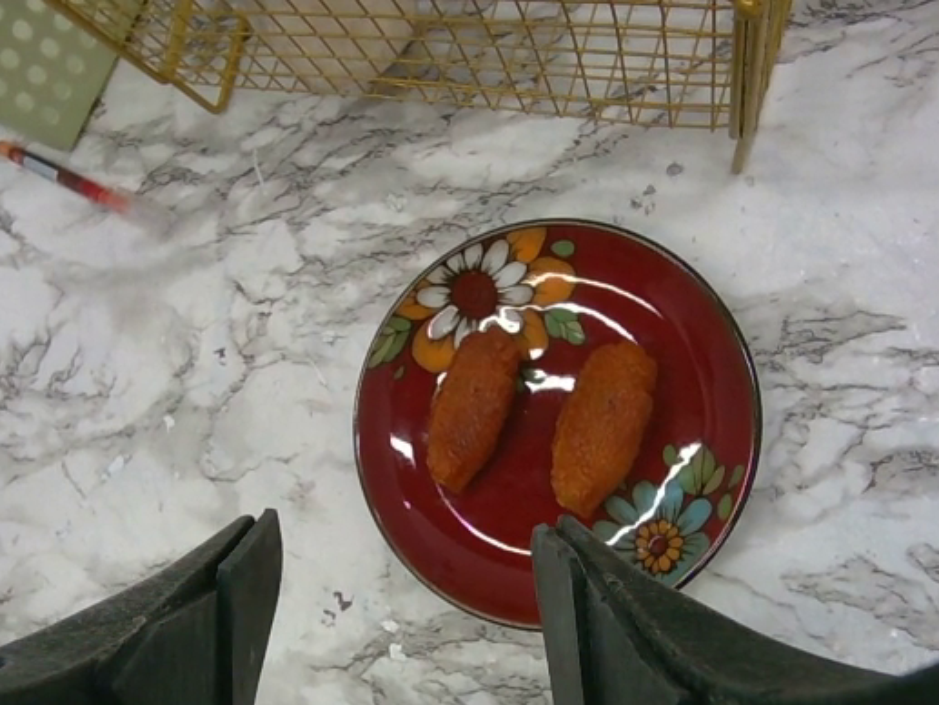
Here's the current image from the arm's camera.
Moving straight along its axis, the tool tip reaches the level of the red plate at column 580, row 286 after 14.8cm.
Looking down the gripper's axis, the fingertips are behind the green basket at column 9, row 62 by 28.0cm.
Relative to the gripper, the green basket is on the left.
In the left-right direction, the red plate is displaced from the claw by 6.3cm to the right.
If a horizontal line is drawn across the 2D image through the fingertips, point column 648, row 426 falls above it.
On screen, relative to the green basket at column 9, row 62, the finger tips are lower.
